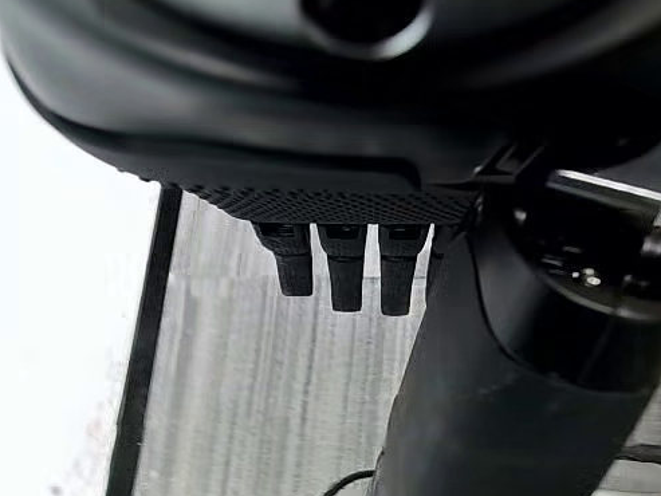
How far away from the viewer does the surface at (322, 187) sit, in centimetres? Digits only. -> 6.6
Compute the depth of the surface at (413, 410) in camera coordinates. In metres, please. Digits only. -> 0.068
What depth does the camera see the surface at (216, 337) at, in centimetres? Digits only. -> 71.0
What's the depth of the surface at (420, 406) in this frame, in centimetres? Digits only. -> 6.6
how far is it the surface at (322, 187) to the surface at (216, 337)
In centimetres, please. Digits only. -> 69.1
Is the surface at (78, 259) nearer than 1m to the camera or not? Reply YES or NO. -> YES
